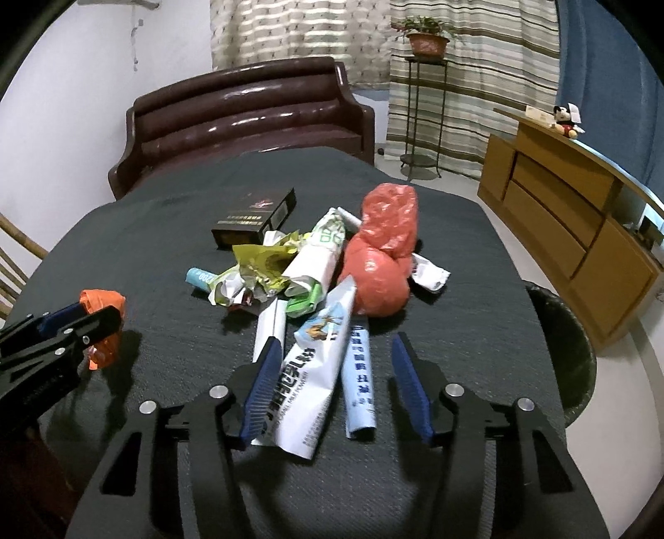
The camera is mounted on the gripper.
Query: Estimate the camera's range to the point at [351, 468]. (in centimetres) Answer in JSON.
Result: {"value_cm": 9.9}
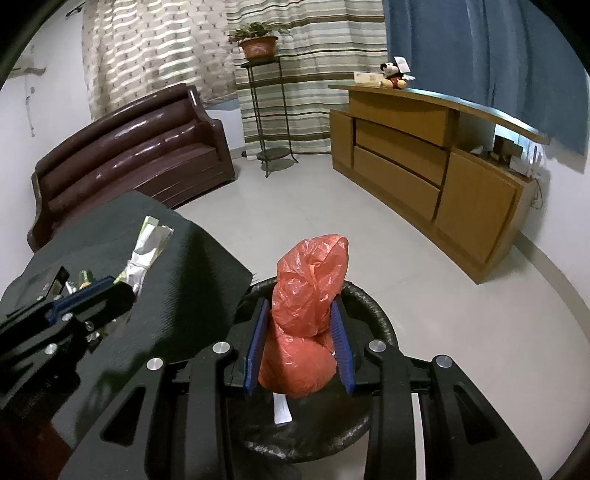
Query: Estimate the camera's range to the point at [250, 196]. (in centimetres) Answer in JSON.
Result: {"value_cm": 150.7}
